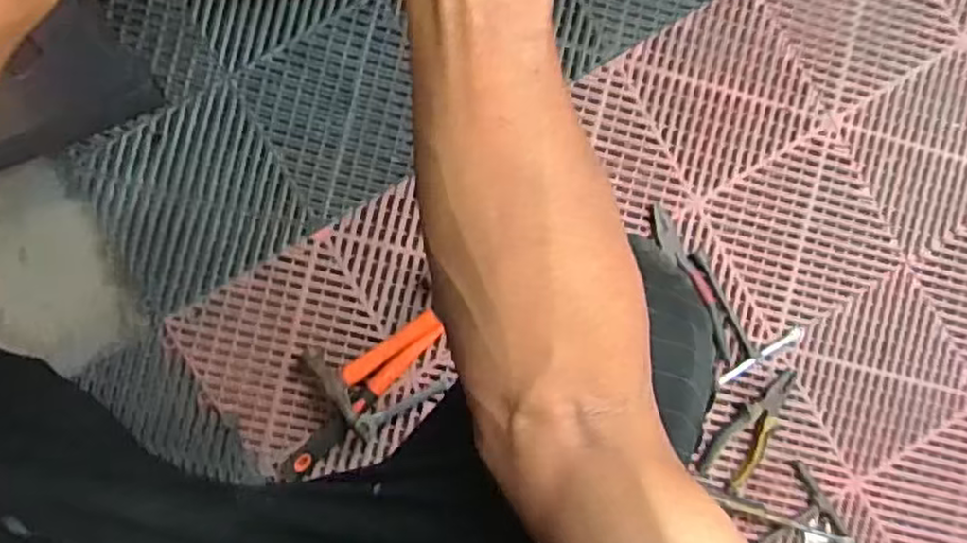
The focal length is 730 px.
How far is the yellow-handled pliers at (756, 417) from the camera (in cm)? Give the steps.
Opposite edges: (796, 374), (725, 483)
Actual span across the line of sight ~ 15.5 cm
Apparent span = sqrt((796 - 725)**2 + (483 - 374)**2) = 130 px
Depth = focal length * actual span / apparent span = 730 * 15.5 / 130 = 87.0 cm
